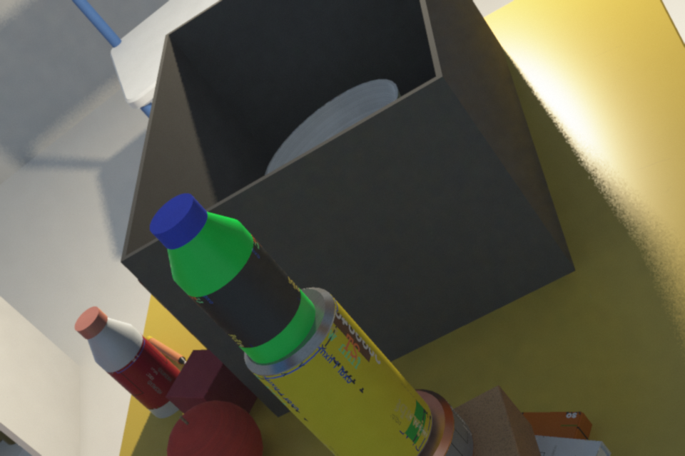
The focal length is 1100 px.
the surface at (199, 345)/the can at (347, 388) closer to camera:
can at (347, 388)
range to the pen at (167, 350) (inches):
46.2
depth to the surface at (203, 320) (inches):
36.6
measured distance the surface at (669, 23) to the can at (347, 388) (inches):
23.8
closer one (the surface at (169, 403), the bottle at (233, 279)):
bottle at (233, 279)
